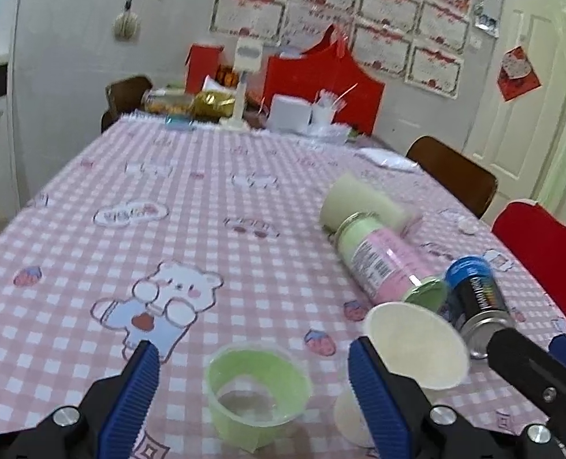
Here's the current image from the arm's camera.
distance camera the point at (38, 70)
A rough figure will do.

108 centimeters

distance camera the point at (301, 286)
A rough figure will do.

36 centimeters

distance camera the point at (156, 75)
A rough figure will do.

121 centimeters

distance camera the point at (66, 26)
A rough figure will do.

103 centimeters

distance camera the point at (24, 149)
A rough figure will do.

122 centimeters

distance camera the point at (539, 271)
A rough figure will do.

68 centimeters

